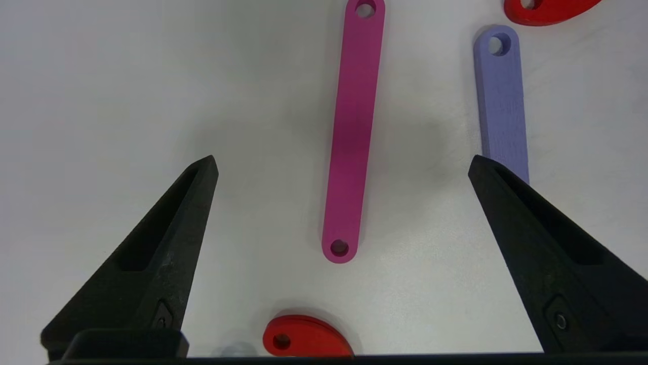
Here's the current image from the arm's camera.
Operator: For this image, determine the depth of the pink bar at pixel 350,133. (in millimetres) Leave out the unit.
Robot: 155
Operator: What distance separates the pink bar at pixel 350,133 from the spot at pixel 277,243, in millimetres? Leave out the unit.
Robot: 69
Operator: How far away does the spot at pixel 277,243 sit from the point where this was shot, in millimetres? Leave out the unit.
Robot: 171
Operator: Which has the larger depth value, the spot at pixel 103,275 or the spot at pixel 126,231?
Robot: spot at pixel 126,231
Operator: What is the distance between the camera and the spot at pixel 348,104, in millimetres? Leave out the unit.
Robot: 153
Operator: Along the viewing direction, how far away is the spot at pixel 118,86, in millimetres? Leave out the unit.
Robot: 163
